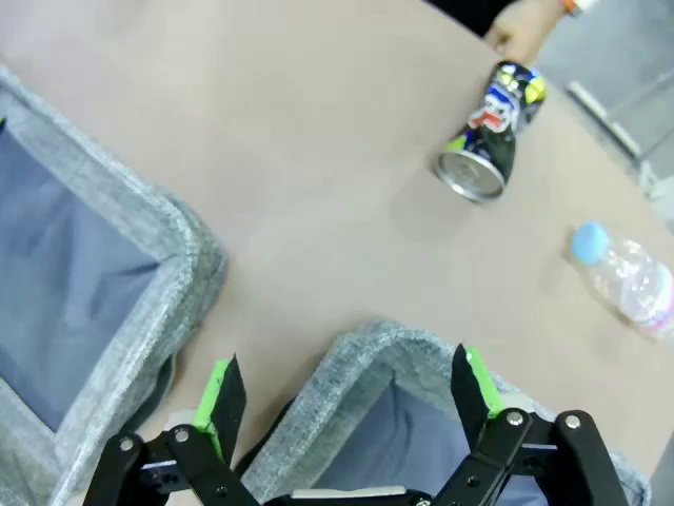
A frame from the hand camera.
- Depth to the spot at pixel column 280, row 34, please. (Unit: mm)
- 274 millimeters.
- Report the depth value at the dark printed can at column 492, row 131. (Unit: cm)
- 23.3 centimeters.
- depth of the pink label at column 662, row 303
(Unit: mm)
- 235 millimeters.
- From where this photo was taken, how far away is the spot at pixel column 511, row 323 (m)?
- 0.267 meters.
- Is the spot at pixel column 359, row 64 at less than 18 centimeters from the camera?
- Nope.
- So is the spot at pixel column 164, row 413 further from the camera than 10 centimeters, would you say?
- Yep.
